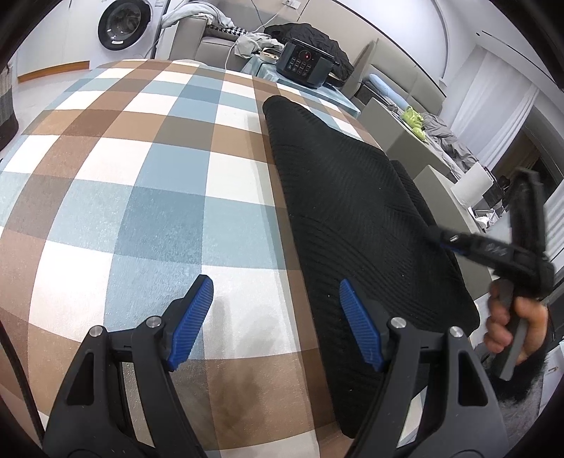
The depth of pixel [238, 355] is 11 cm.
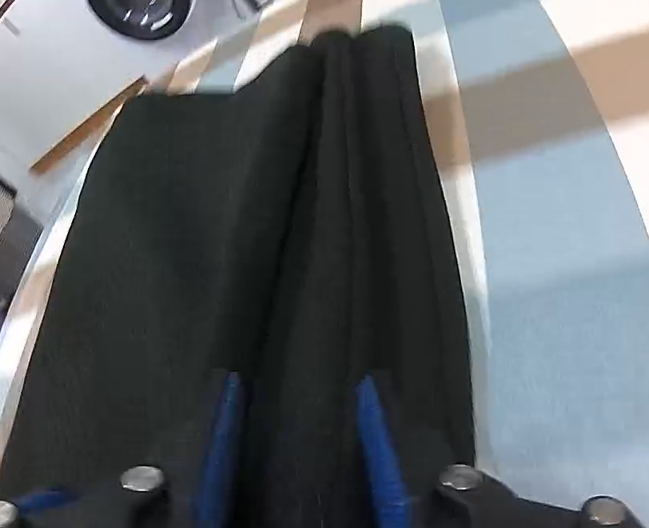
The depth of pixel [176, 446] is 9 cm.
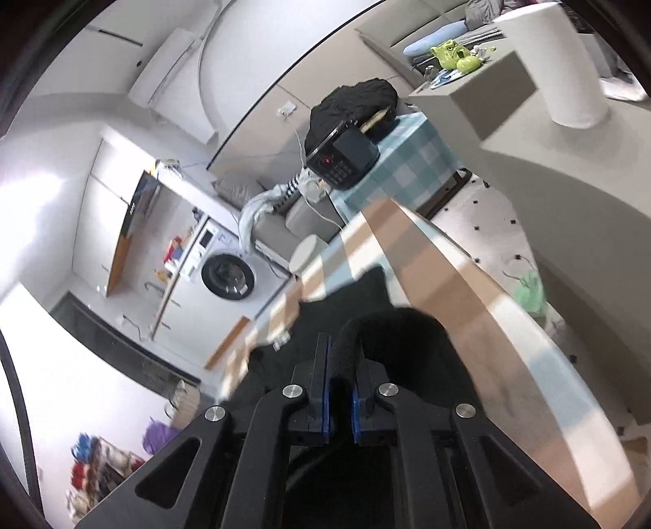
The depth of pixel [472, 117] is 41 cm.
